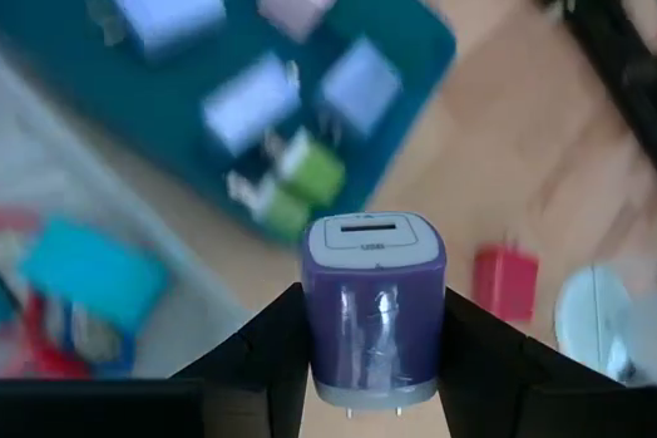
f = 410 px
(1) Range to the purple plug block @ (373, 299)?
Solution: 8.0 cm.
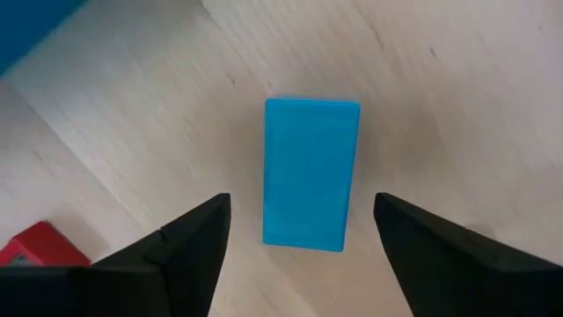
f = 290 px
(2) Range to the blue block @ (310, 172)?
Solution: 10.6 cm.
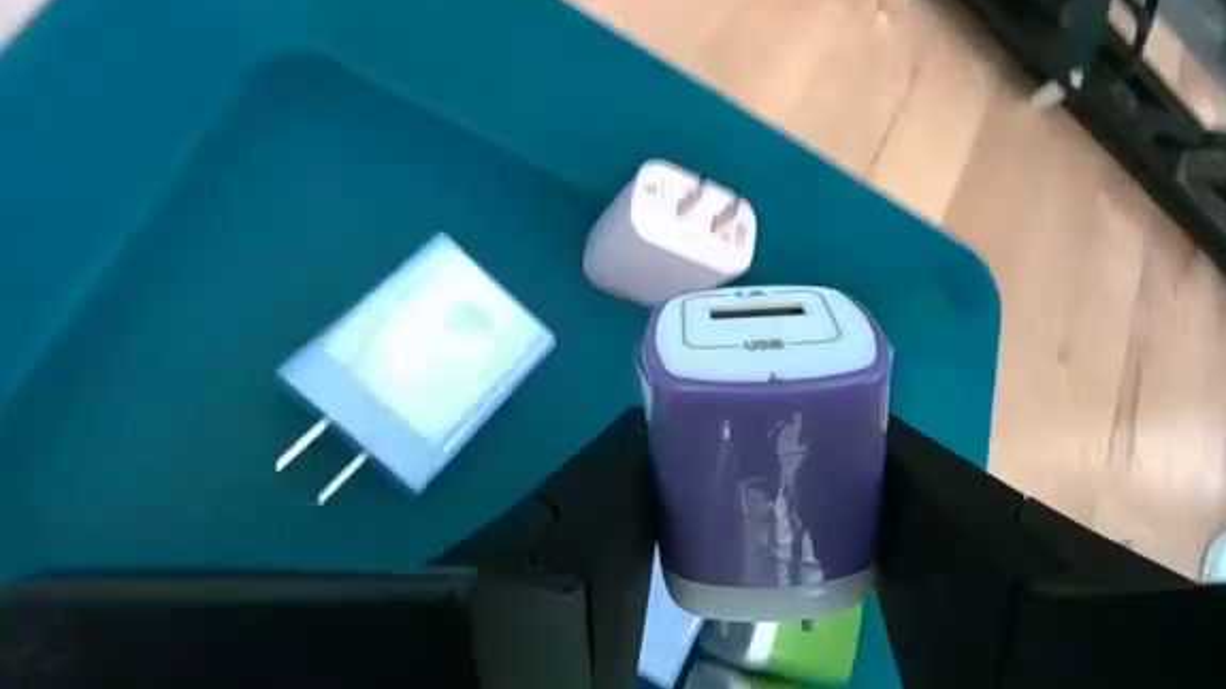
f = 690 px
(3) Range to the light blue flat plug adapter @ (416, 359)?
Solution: 17.9 cm.
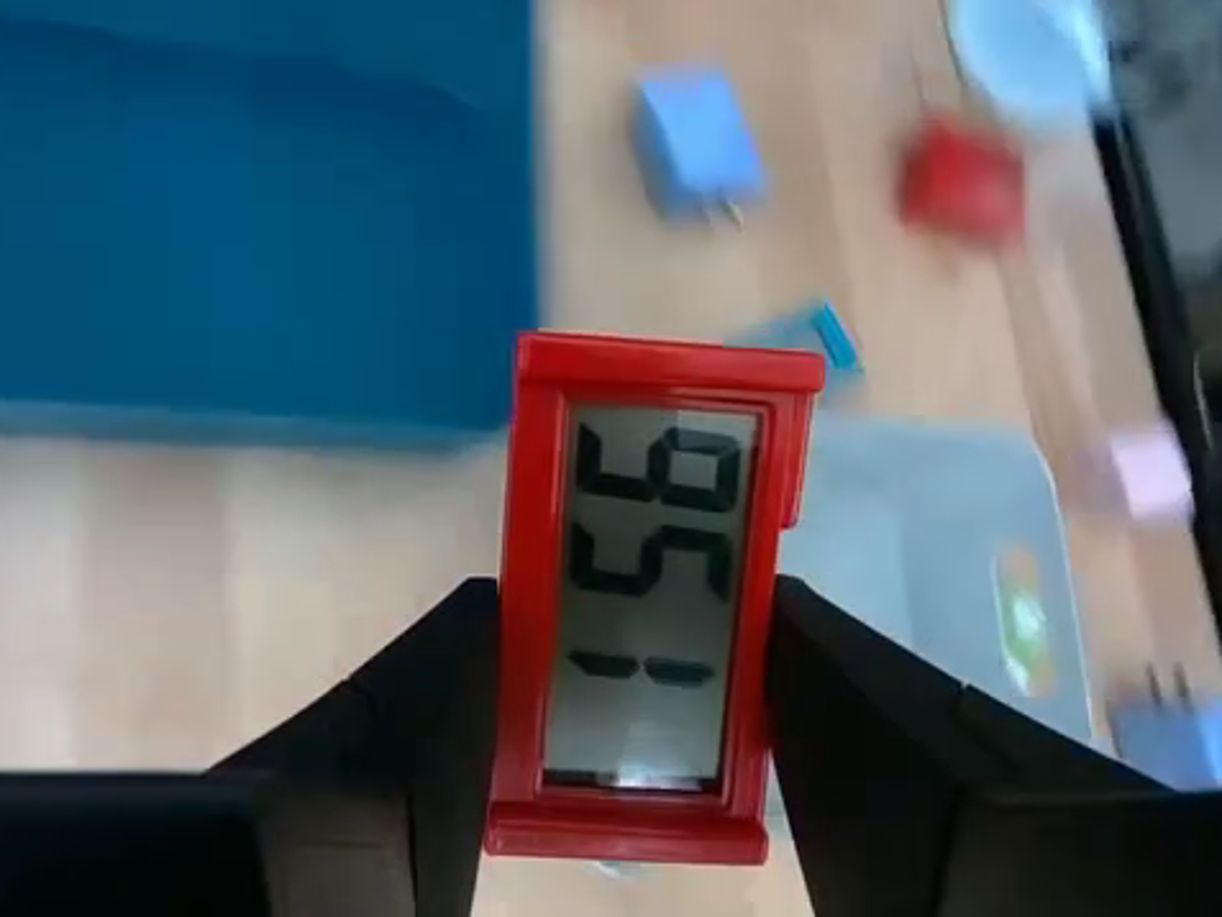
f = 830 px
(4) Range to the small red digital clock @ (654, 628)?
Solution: 9.7 cm.
